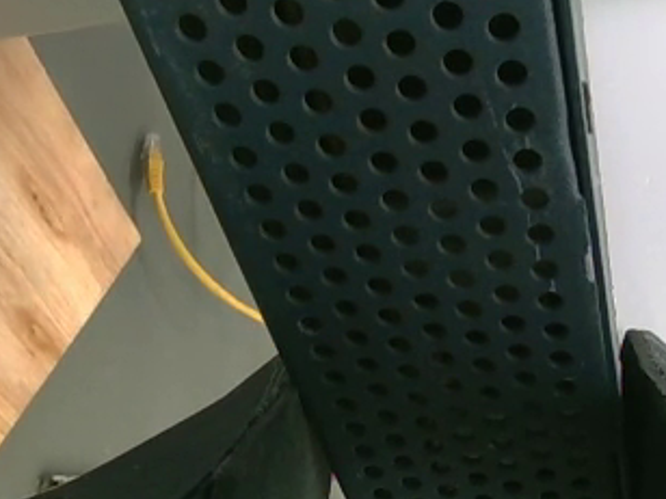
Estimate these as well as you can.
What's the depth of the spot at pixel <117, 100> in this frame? Around 560 millimetres
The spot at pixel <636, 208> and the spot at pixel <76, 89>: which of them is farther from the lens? The spot at pixel <636, 208>
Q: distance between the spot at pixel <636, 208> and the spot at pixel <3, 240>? Around 669 millimetres
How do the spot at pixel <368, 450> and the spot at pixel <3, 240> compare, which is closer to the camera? The spot at pixel <368, 450>
